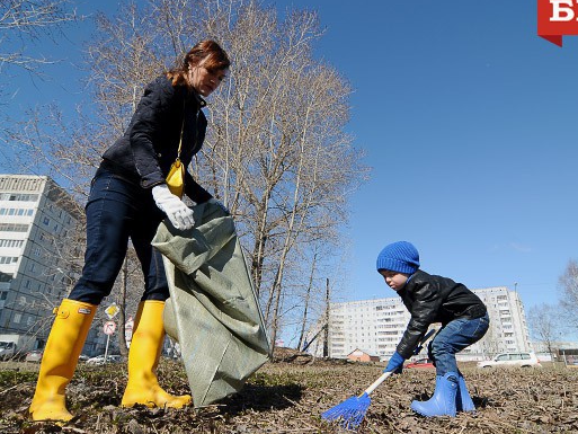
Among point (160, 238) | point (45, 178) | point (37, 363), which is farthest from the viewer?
point (45, 178)

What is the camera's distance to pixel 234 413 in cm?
209

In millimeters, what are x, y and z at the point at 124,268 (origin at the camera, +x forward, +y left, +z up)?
(11053, 4659, -1468)

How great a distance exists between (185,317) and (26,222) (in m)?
72.9

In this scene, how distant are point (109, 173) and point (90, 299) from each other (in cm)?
72

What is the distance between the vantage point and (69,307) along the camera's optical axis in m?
1.99

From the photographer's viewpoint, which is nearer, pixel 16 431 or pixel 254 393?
pixel 16 431

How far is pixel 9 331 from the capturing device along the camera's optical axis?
57.1 m

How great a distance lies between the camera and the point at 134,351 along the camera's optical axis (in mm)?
2240

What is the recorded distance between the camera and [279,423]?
6.03 feet

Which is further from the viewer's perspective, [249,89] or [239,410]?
[249,89]

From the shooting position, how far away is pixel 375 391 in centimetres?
314

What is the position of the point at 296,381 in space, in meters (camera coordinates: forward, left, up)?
(3.91, -0.08, -1.68)

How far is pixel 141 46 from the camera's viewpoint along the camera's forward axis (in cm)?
1120

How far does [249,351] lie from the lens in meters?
2.12

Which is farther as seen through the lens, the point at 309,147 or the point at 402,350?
the point at 309,147

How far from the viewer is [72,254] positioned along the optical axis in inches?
598

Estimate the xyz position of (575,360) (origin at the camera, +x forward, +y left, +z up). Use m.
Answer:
(31.95, -24.83, -12.40)

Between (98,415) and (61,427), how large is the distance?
0.63 feet

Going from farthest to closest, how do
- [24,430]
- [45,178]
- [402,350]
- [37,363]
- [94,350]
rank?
1. [94,350]
2. [45,178]
3. [37,363]
4. [402,350]
5. [24,430]

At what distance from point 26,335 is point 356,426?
9.14m

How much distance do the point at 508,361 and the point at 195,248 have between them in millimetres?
30031

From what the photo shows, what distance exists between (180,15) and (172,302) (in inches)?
458
